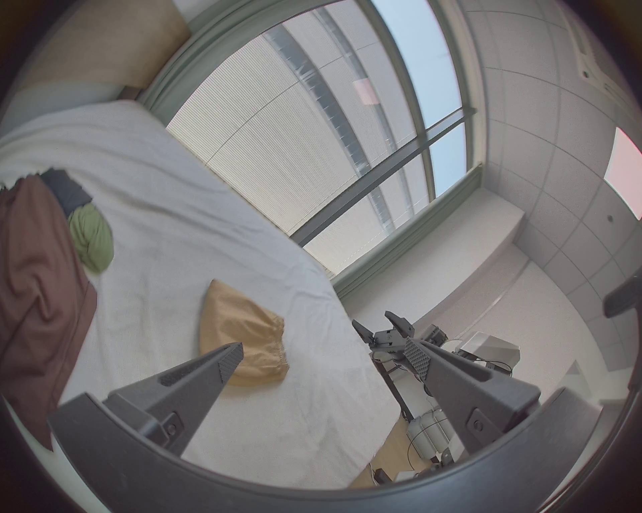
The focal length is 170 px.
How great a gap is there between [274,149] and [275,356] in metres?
1.24

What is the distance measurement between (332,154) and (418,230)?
141.4 cm

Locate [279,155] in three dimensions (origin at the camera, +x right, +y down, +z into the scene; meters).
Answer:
(-0.290, -0.730, 1.125)

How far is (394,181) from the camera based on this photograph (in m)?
1.57

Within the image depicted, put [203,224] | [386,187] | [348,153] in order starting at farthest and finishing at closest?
[386,187]
[348,153]
[203,224]

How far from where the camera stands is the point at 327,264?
1941 millimetres

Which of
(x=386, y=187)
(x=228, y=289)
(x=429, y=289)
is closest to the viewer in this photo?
(x=228, y=289)

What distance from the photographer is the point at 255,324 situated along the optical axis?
388mm

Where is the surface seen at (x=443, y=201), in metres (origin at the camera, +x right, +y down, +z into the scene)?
(1.531, -0.689, 1.821)

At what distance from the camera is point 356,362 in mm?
858

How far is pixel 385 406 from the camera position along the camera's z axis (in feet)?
2.35

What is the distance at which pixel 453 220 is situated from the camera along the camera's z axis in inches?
77.22

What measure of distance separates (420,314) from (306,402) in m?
1.83

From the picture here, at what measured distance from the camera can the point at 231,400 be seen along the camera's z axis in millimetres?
257

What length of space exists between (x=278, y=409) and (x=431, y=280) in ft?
6.86

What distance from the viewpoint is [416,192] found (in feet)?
5.82

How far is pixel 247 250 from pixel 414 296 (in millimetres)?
1915

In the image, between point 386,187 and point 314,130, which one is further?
point 386,187

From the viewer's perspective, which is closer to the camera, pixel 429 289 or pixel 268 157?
pixel 268 157

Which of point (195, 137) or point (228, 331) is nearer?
point (228, 331)

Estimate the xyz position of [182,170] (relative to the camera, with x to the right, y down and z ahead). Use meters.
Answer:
(-0.606, -0.379, 0.587)

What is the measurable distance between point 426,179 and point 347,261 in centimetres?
135.1

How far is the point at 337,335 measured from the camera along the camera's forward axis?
0.92 metres
